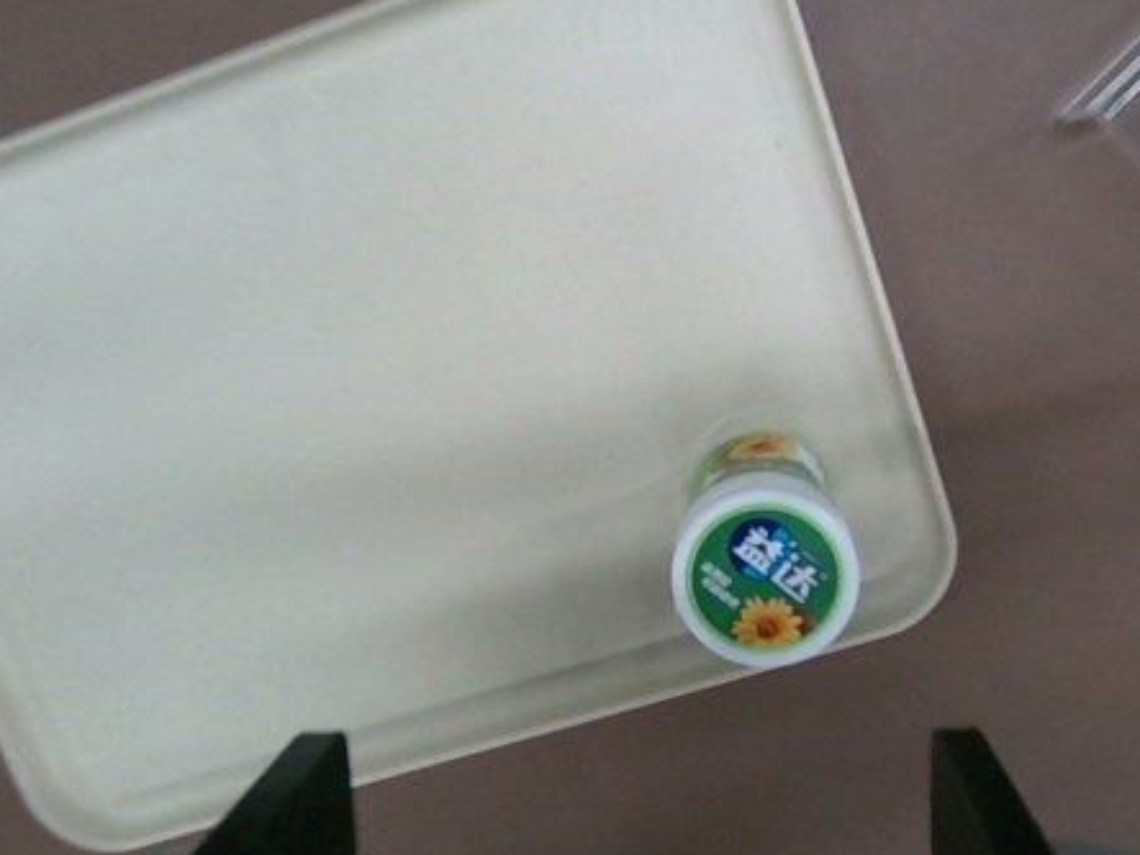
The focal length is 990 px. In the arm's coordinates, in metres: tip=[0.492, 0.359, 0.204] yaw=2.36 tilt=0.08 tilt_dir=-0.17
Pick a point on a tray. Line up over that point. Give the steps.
Tray: at (317, 365)
Spot straight below the gripper: (703, 532)
Error right in the picture: about -0.150 m
Error up in the picture: about 0.032 m
Picture right, in the arm's axes = (cos(yaw), sin(yaw)) = (cos(2.36), sin(2.36)) = (-0.710, 0.704)
Picture up, in the arm's axes = (-sin(yaw), cos(yaw)) = (-0.704, -0.710)
Move = error right * picture right + error up * picture up = -0.150 * (-0.710, 0.704) + 0.032 * (-0.704, -0.710) = (0.084, -0.128) m
Target = tip + move = (0.492, 0.359) + (0.084, -0.128) = (0.576, 0.231) m
Distance to move = sqrt(0.084^2 + (-0.128)^2) = 0.153 m
Lined up to begin with (within 0.02 m)? 0.153 >= 0.02, so no
